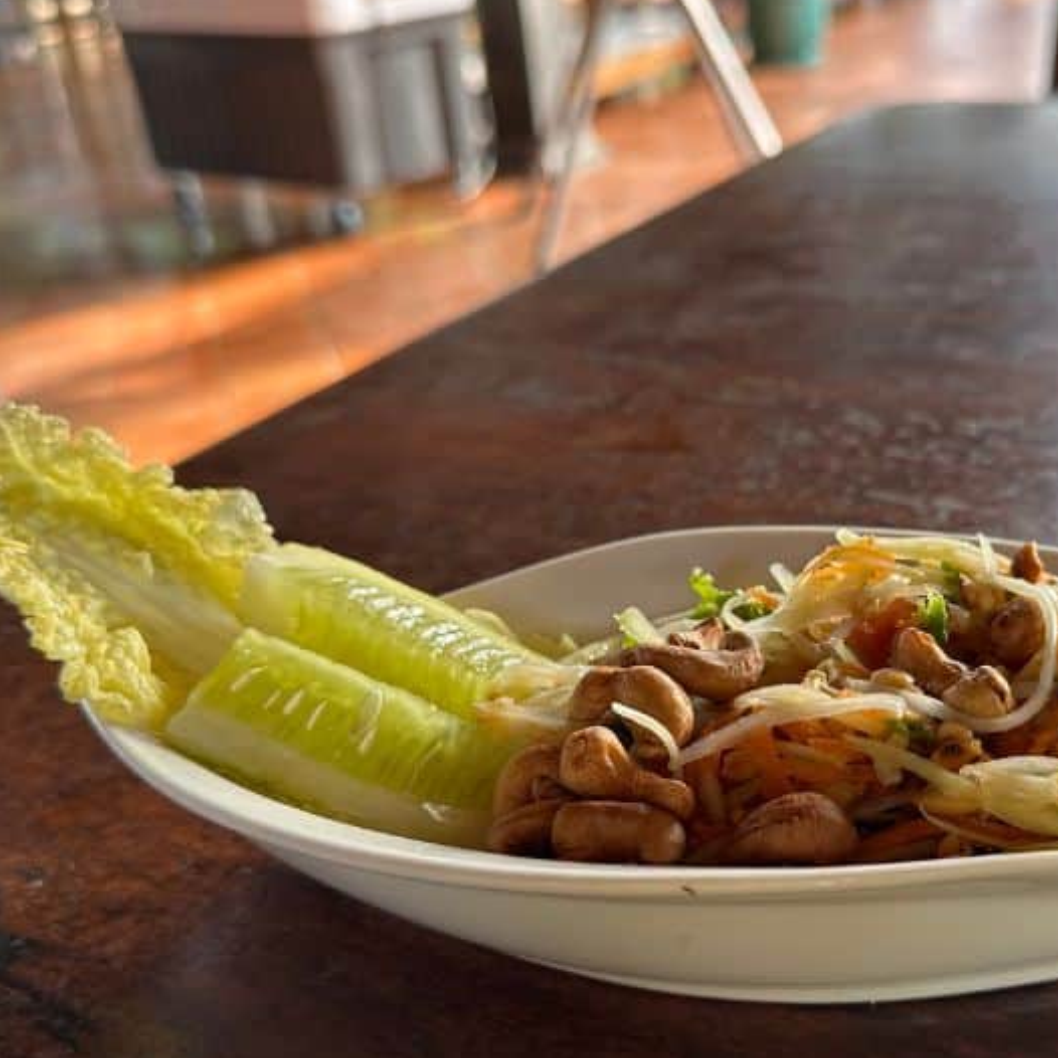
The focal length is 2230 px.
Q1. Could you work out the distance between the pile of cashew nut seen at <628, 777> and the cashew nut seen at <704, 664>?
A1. Around 3.2 centimeters.

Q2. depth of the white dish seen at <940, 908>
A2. Roughly 37.2 centimeters.

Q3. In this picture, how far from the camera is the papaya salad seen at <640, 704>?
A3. It's 39.8 centimeters away.

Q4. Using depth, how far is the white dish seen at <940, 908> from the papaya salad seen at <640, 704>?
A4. Around 6.7 centimeters, point to point.

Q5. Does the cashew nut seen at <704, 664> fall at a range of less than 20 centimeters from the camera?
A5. no

